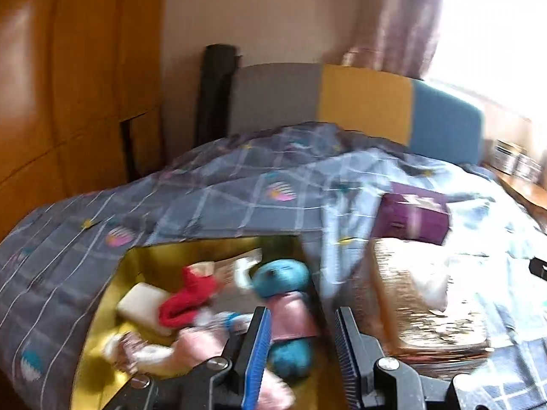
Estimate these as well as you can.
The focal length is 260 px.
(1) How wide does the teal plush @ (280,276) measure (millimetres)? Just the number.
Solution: 41
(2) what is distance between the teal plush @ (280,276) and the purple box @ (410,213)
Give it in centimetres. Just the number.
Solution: 18.2
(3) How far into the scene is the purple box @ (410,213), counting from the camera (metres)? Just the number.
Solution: 0.314
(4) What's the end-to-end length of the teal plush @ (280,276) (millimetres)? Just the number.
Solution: 72
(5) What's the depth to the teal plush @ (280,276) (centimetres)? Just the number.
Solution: 30.0
